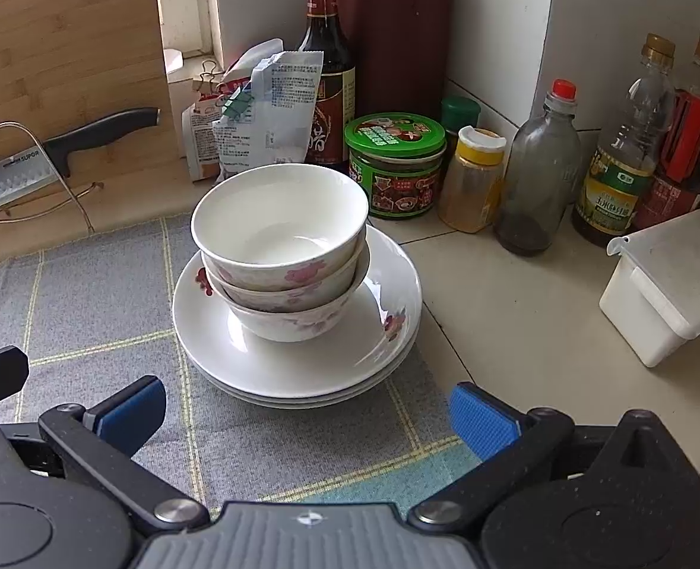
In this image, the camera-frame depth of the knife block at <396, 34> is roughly 0.410 metres.
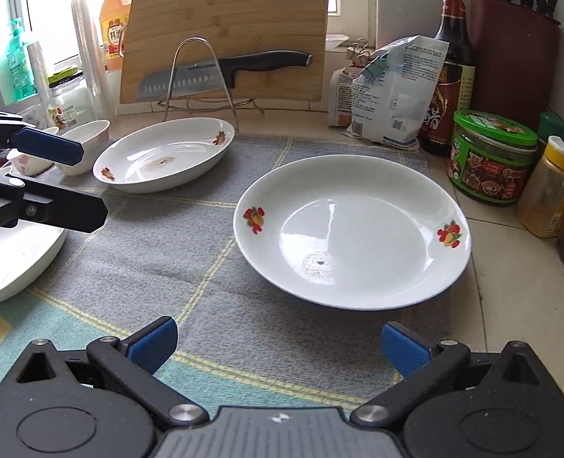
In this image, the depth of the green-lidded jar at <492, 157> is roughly 0.256 metres.
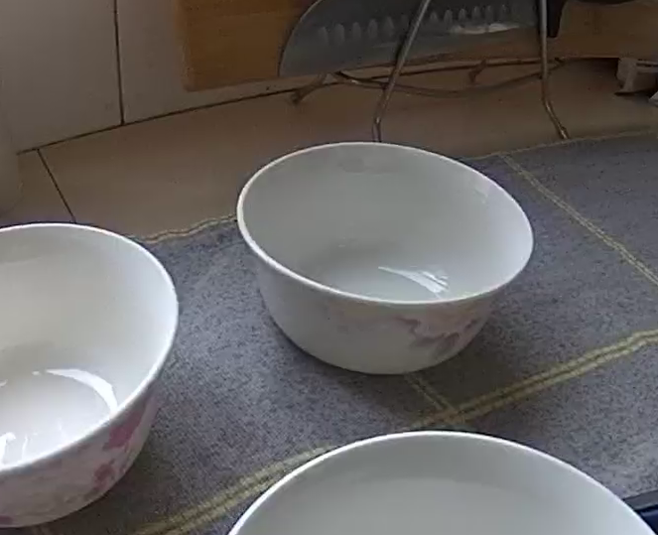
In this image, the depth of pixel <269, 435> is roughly 0.241 metres.
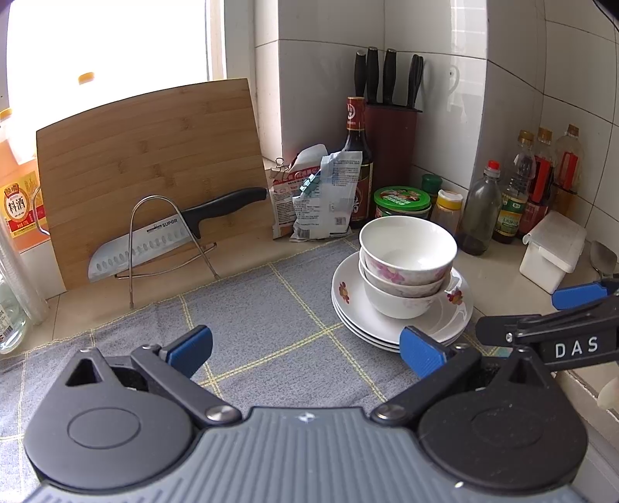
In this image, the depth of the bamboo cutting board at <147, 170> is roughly 0.349 metres.
